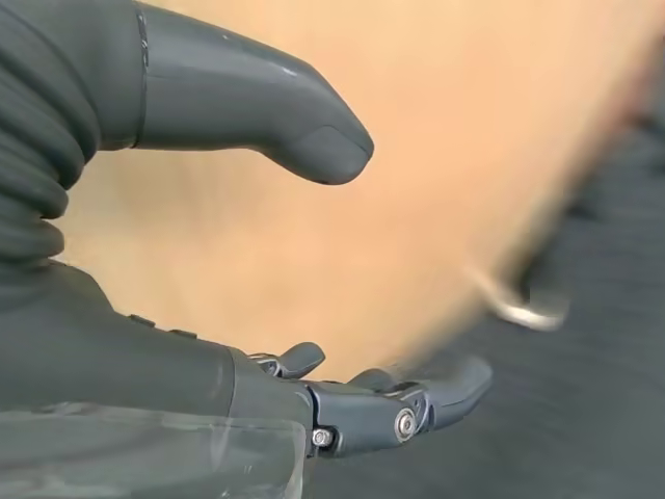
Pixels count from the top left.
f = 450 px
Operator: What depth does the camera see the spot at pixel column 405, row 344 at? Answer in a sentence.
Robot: Along the camera's viewing axis, the spot at pixel column 405, row 344 is 82.6 centimetres out.
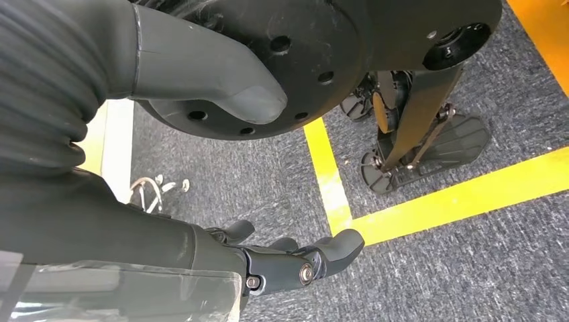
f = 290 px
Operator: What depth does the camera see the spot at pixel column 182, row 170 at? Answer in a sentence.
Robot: Along the camera's viewing axis, the spot at pixel column 182, row 170 is 129.8 centimetres out.
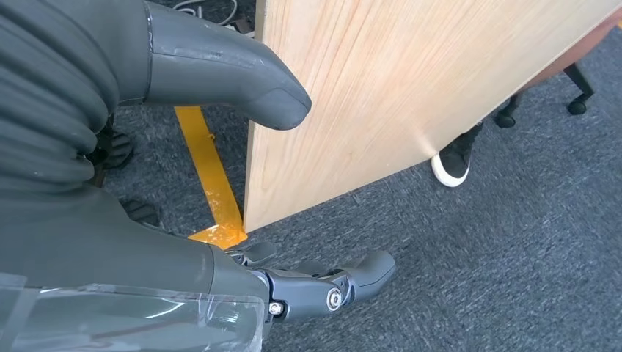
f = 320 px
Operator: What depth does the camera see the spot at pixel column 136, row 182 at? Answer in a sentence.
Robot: Along the camera's viewing axis, the spot at pixel column 136, row 182 is 84.1 centimetres out.
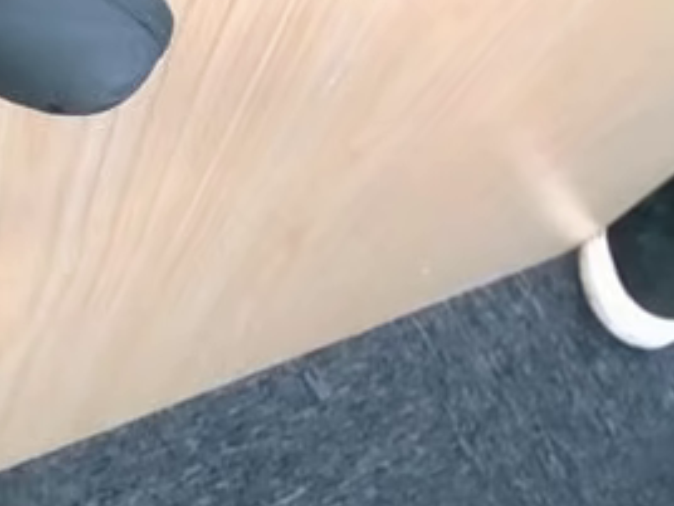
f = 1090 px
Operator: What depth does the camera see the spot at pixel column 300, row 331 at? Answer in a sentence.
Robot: Along the camera's viewing axis, the spot at pixel column 300, row 331 is 88.7 centimetres out.
